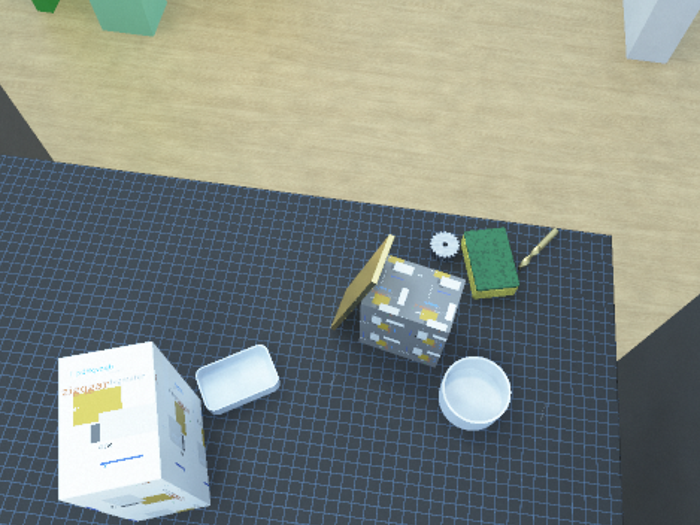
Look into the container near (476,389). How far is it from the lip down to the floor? 4 centimetres
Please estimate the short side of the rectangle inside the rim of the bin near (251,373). 6 centimetres
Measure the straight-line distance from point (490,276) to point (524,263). 7 centimetres
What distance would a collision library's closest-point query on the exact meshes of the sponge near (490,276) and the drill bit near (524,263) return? 1 centimetre
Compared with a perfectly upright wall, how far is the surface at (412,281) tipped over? 90 degrees
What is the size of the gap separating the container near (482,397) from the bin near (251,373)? 20 centimetres
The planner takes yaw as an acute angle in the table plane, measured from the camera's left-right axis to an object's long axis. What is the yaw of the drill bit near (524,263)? 45 degrees
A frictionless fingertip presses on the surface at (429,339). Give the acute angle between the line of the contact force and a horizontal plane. 0 degrees
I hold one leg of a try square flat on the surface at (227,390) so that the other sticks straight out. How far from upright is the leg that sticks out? 0 degrees
